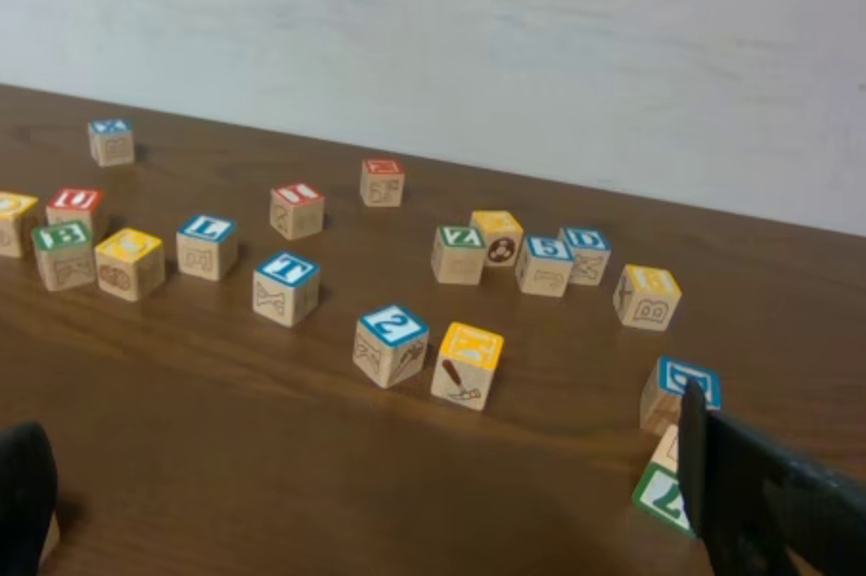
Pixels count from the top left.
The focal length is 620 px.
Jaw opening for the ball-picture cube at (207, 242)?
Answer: 3.8 centimeters
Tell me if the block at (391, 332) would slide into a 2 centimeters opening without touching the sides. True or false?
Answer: False
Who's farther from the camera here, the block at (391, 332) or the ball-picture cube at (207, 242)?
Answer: The ball-picture cube
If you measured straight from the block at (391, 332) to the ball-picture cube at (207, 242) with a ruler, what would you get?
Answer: 13.6 centimeters
